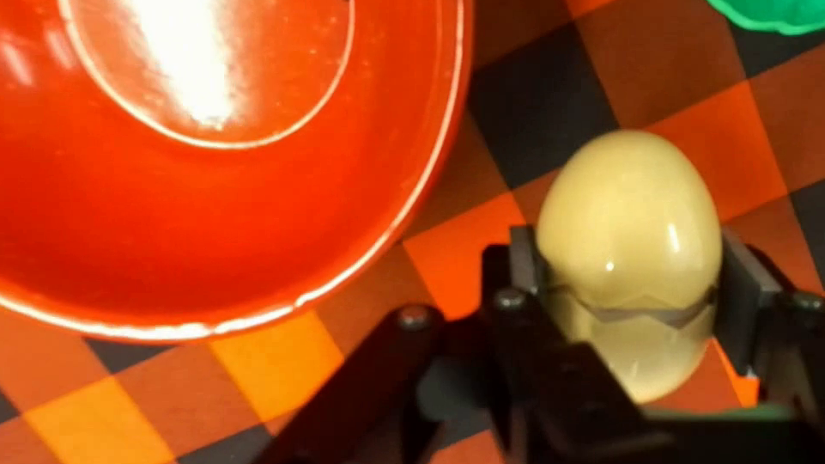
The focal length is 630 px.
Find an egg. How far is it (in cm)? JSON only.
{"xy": [632, 213], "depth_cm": 14.2}
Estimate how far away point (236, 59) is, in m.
0.19
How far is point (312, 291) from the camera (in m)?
0.16
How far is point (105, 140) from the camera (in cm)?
19.5
